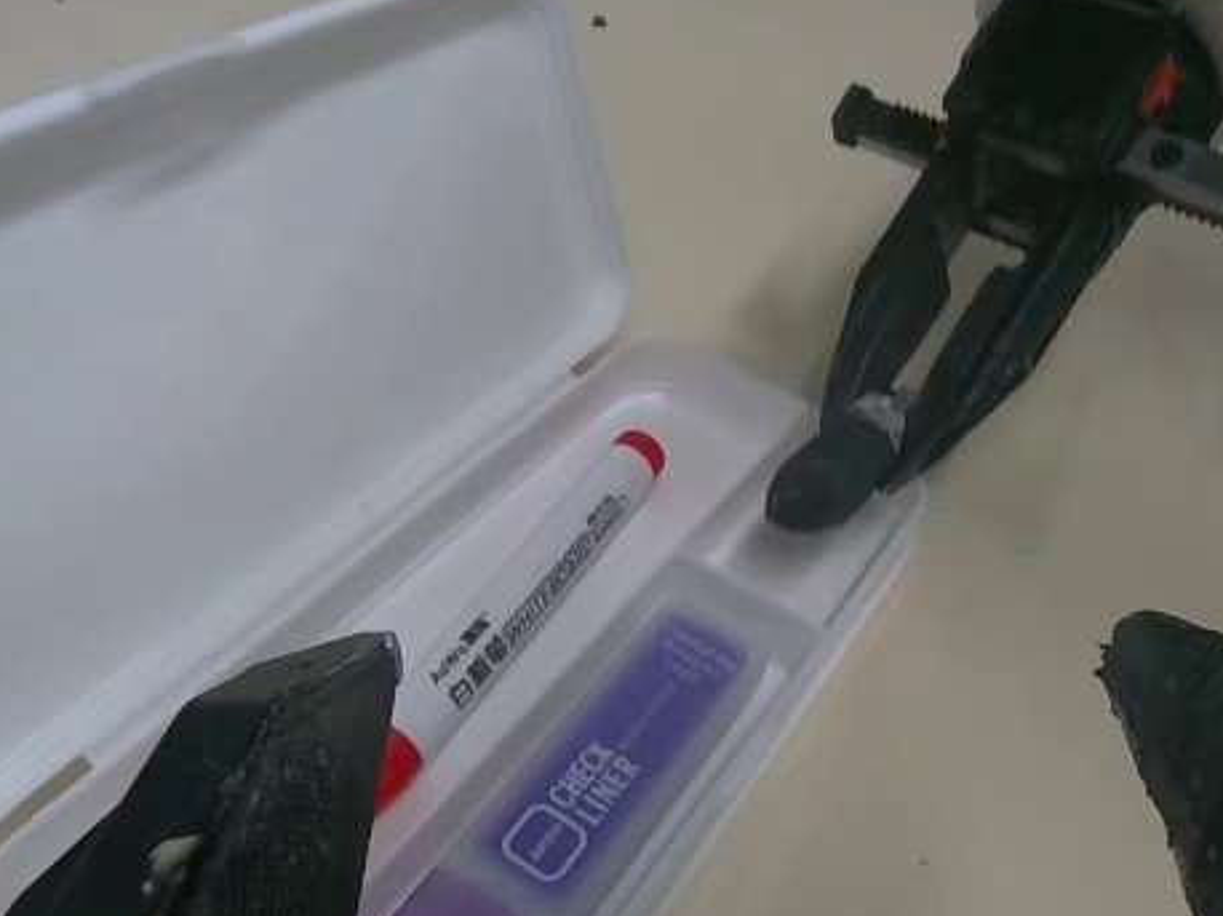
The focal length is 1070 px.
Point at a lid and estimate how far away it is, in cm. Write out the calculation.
Pixel: (166, 324)
Endpoints: (79, 89), (260, 628)
Apparent size = √((260 - 79)² + (628 - 89)²) = 569 px
Real size ≈ 9.4 cm
Distance = focal length · real size / apparent size = 1070 · 9.4 / 569 = 17.7 cm
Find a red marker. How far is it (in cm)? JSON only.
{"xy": [479, 644], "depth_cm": 20.9}
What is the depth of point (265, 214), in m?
0.19
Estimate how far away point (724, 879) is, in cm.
19.8
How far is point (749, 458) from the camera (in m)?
0.26
